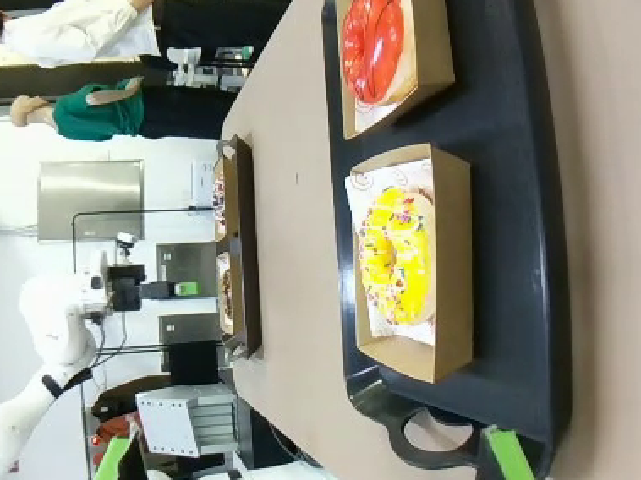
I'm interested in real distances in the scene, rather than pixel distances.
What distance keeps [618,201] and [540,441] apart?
0.445ft

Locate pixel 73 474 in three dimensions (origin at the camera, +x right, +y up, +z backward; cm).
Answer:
(-191.5, -180.4, -424.2)

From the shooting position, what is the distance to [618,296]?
264mm

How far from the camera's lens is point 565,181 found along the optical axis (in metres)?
0.298

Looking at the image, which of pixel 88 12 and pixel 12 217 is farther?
pixel 12 217

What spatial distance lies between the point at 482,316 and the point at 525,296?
46 mm

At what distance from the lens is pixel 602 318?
0.894 ft

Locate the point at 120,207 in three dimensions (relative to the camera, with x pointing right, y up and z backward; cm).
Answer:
(-154.0, 26.7, -456.8)

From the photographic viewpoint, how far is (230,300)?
107.1cm

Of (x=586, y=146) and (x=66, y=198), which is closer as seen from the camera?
(x=586, y=146)

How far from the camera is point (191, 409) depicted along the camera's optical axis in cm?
218.3

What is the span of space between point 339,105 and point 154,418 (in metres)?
2.023

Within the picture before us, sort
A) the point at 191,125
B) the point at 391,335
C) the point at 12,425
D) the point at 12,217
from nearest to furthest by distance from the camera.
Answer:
the point at 391,335 → the point at 12,425 → the point at 191,125 → the point at 12,217

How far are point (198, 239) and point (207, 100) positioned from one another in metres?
1.847

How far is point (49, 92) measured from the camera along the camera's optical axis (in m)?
4.553

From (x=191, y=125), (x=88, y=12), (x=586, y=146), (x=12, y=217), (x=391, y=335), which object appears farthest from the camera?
(x=12, y=217)

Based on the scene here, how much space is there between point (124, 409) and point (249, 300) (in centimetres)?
368.2

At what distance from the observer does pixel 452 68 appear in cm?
37.9

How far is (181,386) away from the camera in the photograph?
253.3 centimetres

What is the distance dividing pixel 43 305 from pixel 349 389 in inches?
29.73

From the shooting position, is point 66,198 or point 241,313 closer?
point 241,313

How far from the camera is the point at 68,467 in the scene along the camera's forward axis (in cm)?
423.4

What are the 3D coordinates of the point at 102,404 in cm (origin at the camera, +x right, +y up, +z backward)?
(-160.1, -120.0, -418.5)
